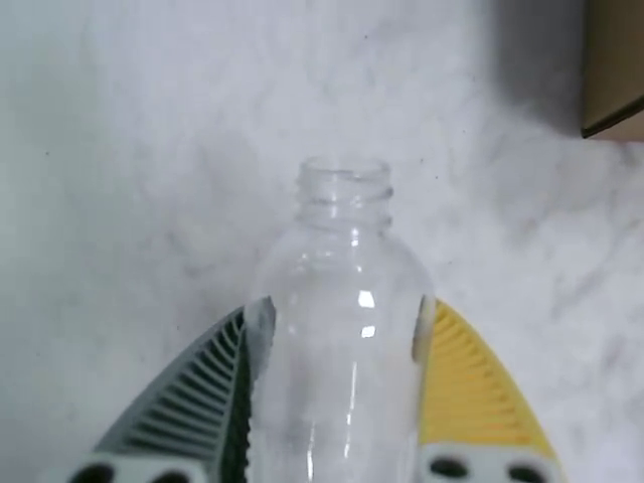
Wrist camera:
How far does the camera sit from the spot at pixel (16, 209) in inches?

7 inches.

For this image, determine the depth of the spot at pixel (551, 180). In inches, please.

6 inches.

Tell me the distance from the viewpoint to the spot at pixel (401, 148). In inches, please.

7 inches.

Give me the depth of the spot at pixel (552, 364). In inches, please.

6 inches.

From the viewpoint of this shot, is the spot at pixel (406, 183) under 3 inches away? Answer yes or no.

No.

